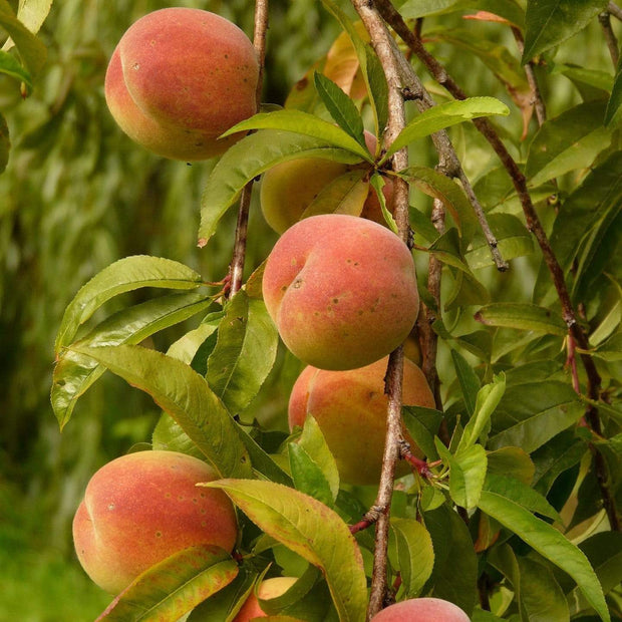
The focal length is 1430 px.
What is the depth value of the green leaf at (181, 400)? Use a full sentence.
Measured from the camera, the green leaf at (181, 400) is 579mm away.
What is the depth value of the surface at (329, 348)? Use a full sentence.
Measured from the camera, the surface at (329, 348) is 594mm away.
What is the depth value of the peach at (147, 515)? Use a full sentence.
Measured from the camera, the peach at (147, 515) is 595mm away.
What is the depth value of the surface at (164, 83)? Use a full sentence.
Measured from the camera, the surface at (164, 83) is 698mm away.
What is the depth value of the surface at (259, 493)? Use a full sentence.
Measured from the camera, the surface at (259, 493) is 525mm away.
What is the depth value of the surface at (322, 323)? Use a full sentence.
Measured from the camera, the surface at (322, 323) is 590mm away.
